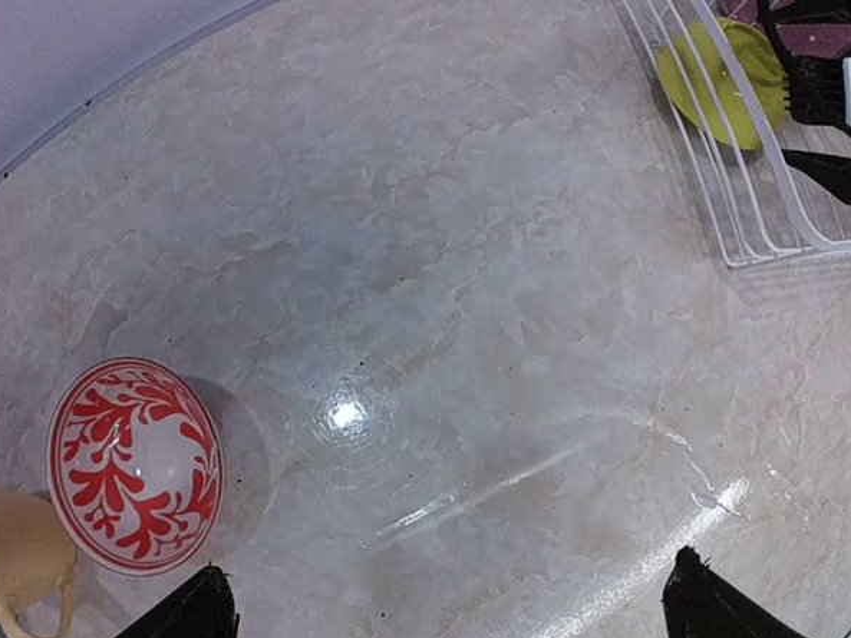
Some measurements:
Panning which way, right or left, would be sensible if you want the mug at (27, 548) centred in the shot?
left
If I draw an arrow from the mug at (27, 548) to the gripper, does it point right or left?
right
